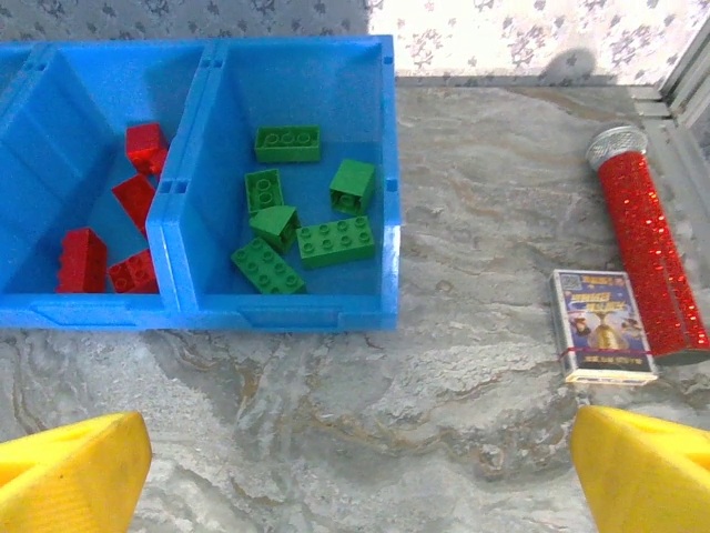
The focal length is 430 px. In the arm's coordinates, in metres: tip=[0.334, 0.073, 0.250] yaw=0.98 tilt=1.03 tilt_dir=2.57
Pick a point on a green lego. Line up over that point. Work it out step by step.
Green lego: at (334, 243)
Spot straight below the gripper: (374, 514)
Gap right in the picture ≈ -0.027 m
Gap up in the picture ≈ 0.201 m
Picture right, in the arm's axes = (cos(yaw), sin(yaw)) = (cos(0.98), sin(0.98)) = (0.557, 0.830)
Picture up, in the arm's axes = (-sin(yaw), cos(yaw)) = (-0.830, 0.557)
Move = gap right * picture right + gap up * picture up = -0.027 * (0.557, 0.830) + 0.201 * (-0.830, 0.557) = (-0.182, 0.090) m
Goal = tip + move = (0.334, 0.073) + (-0.182, 0.090) = (0.152, 0.163) m
Distance to move = sqrt((-0.182)^2 + 0.090^2) = 0.203 m
Lined up already (within 0.02 m)? 0.203 >= 0.02, so no
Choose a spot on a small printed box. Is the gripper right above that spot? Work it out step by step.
Small printed box: at (602, 343)
Spot straight below the gripper: (374, 514)
Gap right in the picture ≈ 0.175 m
Gap up in the picture ≈ 0.108 m
Picture right, in the arm's axes = (cos(yaw), sin(yaw)) = (cos(0.98), sin(0.98)) = (0.557, 0.830)
Picture up, in the arm's axes = (-sin(yaw), cos(yaw)) = (-0.830, 0.557)
Move = gap right * picture right + gap up * picture up = 0.175 * (0.557, 0.830) + 0.108 * (-0.830, 0.557) = (0.008, 0.205) m
Goal = tip + move = (0.334, 0.073) + (0.008, 0.205) = (0.342, 0.278) m
Distance to move = sqrt(0.008^2 + 0.205^2) = 0.205 m
Lined up (within 0.02 m)? 0.205 >= 0.02, so no
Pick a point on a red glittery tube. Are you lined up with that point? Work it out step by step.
Red glittery tube: at (669, 310)
Spot straight below the gripper: (374, 514)
Gap right in the picture ≈ 0.221 m
Gap up in the picture ≈ 0.124 m
Picture right, in the arm's axes = (cos(yaw), sin(yaw)) = (cos(0.98), sin(0.98)) = (0.557, 0.830)
Picture up, in the arm's axes = (-sin(yaw), cos(yaw)) = (-0.830, 0.557)
Move = gap right * picture right + gap up * picture up = 0.221 * (0.557, 0.830) + 0.124 * (-0.830, 0.557) = (0.020, 0.252) m
Goal = tip + move = (0.334, 0.073) + (0.020, 0.252) = (0.354, 0.325) m
Distance to move = sqrt(0.020^2 + 0.252^2) = 0.253 m
Lined up (within 0.02 m)? 0.253 >= 0.02, so no
